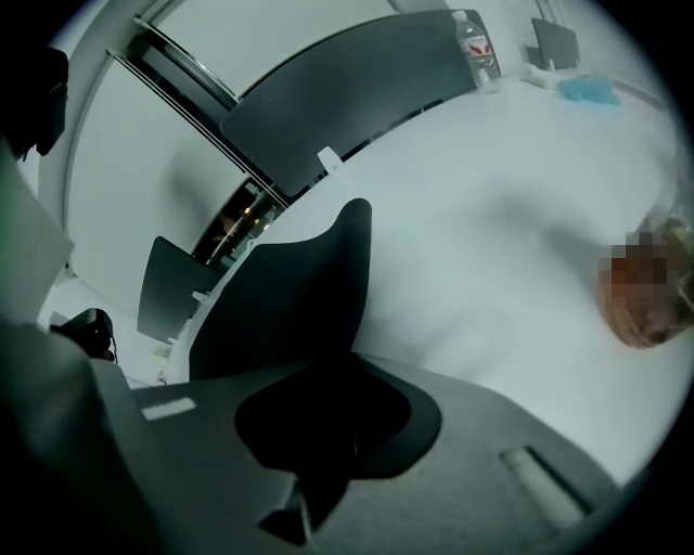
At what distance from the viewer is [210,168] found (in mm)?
422

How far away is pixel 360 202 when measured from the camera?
0.217m

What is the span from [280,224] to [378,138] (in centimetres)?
34.2

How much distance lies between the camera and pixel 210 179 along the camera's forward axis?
444 millimetres

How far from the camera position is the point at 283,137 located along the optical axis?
295 mm

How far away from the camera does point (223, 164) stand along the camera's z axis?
0.432 metres

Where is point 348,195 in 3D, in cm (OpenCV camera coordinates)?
(0.4, -14.2, 27.4)

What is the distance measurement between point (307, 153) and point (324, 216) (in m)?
0.204

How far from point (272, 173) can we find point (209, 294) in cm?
50.1

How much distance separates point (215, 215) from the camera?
0.530m

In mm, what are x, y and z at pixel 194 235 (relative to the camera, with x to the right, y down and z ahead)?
(-643, -170, 541)

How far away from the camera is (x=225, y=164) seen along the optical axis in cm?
43.4

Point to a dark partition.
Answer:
[357,77]

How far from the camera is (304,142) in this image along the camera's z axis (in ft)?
1.039
